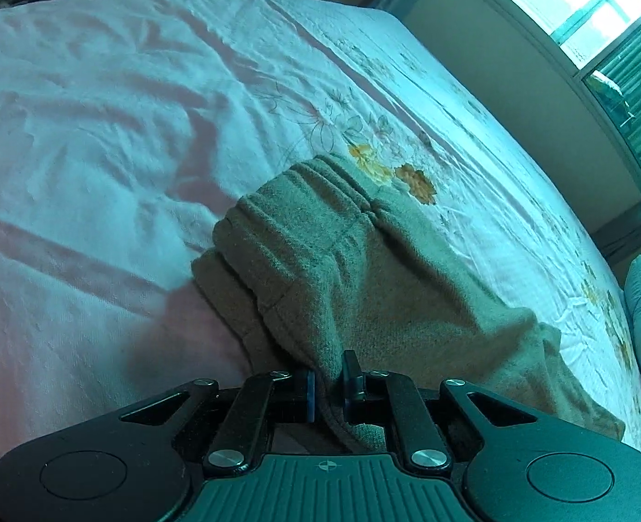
Give the depth of the grey-brown pants at column 328, row 257 relative to the camera. I need it in cm. Digits only.
Answer: 15.7
Give the depth of the bed sheet at column 73, row 141 relative to the camera. I need it in cm. Digits only.
Answer: 16.1
Give the depth of the point at column 306, row 284 relative to the camera. I need it in cm. Digits only.
Answer: 13.4
Give the depth of the point at column 153, row 8 relative to the camera. I need it in cm. Digits only.
Answer: 27.6
Give the depth of the point at column 231, row 6 relative to the camera. I need it in cm. Digits only.
Answer: 38.1
Give the depth of the point at column 285, row 172 relative to the camera. I need it in cm. Digits only.
Answer: 18.1
